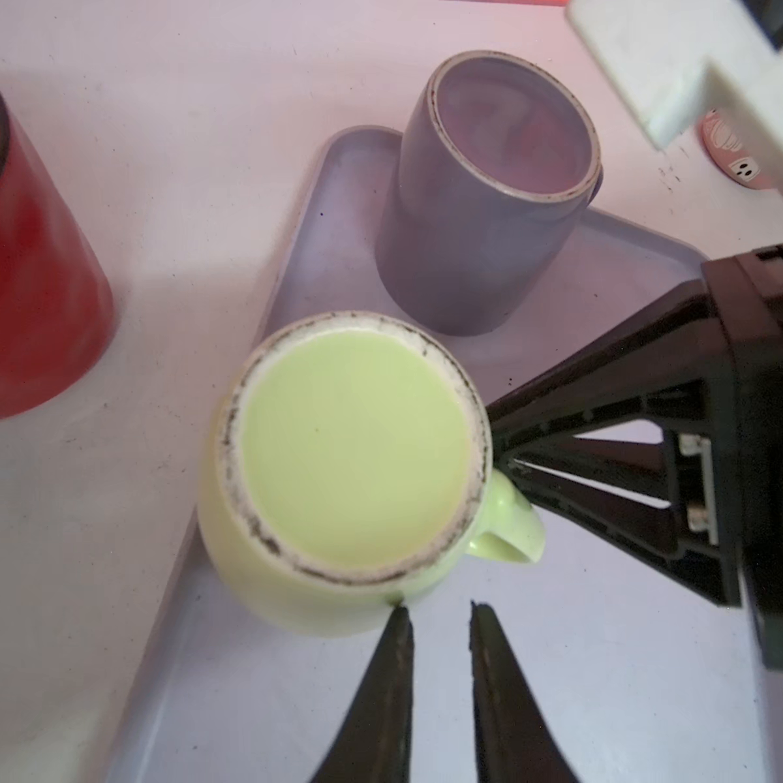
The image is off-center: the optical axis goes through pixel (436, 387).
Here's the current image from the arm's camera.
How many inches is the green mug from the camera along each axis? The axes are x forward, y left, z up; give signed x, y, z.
(3.6, 0.7, -0.8)
